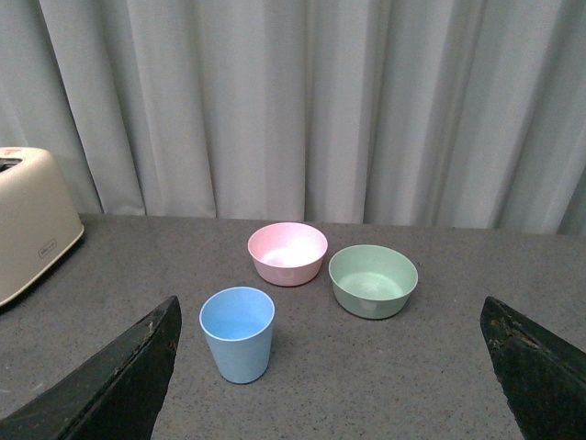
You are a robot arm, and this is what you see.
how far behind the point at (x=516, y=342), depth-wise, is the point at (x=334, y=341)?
36.1 centimeters

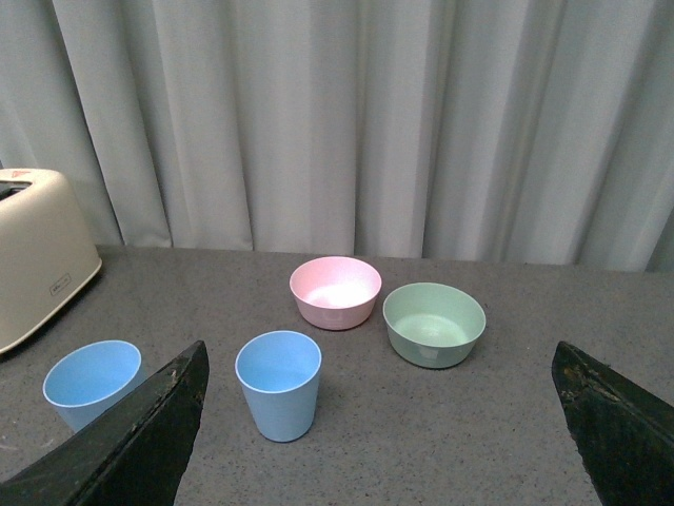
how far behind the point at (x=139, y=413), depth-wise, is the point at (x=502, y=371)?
39.7 centimeters

